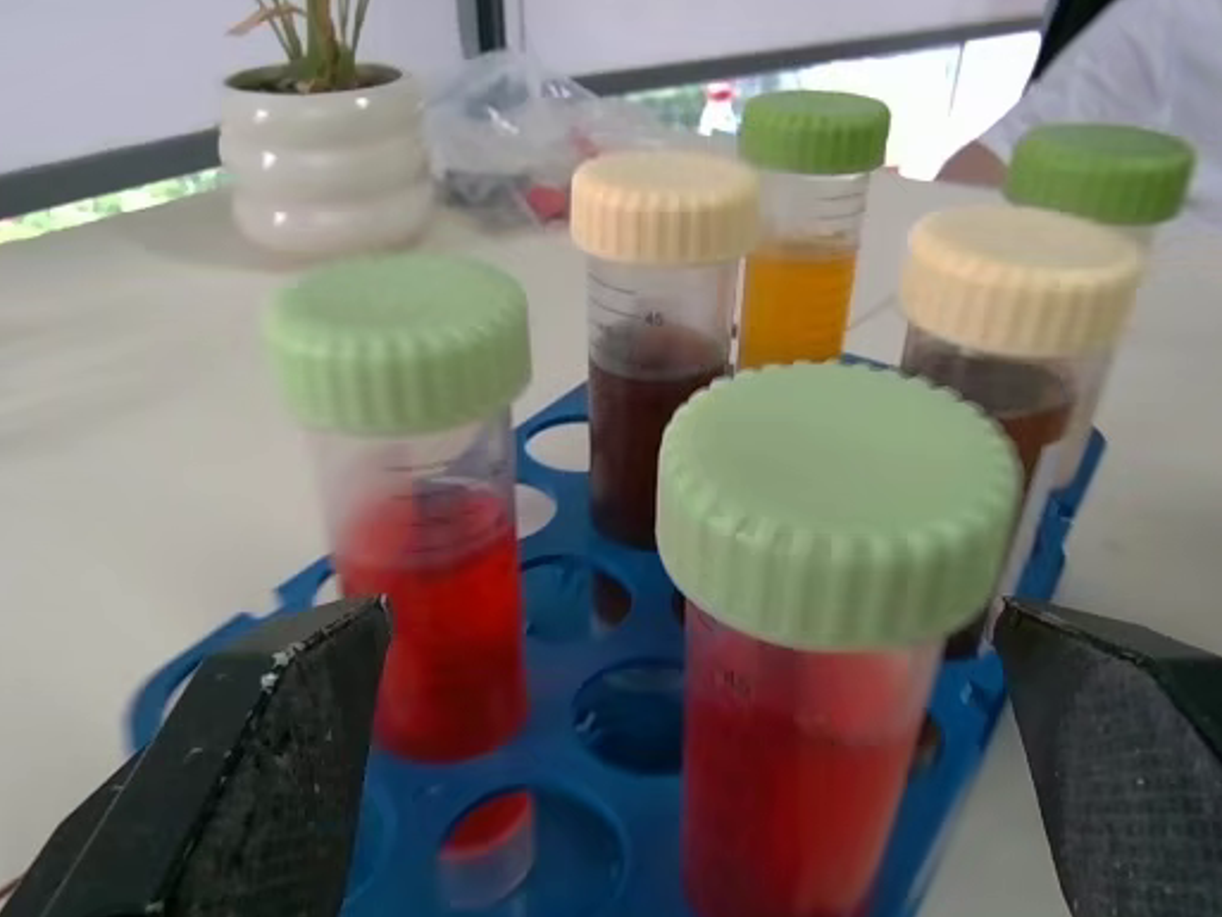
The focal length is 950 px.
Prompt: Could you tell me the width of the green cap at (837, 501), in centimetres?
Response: 3.5 centimetres.

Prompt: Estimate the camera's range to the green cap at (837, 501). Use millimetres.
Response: 88 millimetres.

